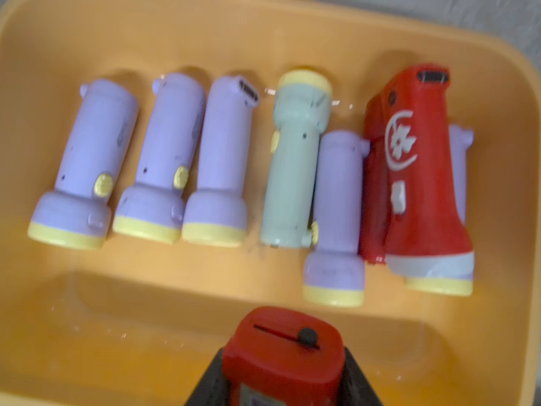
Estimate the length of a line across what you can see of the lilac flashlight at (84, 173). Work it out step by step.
Actual span ≈ 12.0 cm
Edge pixels: (62, 246), (113, 82)
Apparent span = √((113 - 62)² + (246 - 82)²) = 172 px
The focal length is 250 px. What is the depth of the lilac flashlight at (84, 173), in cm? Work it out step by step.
Distance = focal length × actual span / apparent span = 250 × 12.0 / 172 = 17.4 cm
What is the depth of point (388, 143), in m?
0.166
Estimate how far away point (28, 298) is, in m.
0.193
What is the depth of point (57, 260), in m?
0.212
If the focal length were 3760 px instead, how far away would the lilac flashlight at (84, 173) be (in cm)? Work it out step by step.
Distance = focal length × actual span / apparent span = 3760 × 12.0 / 172 = 262.3 cm
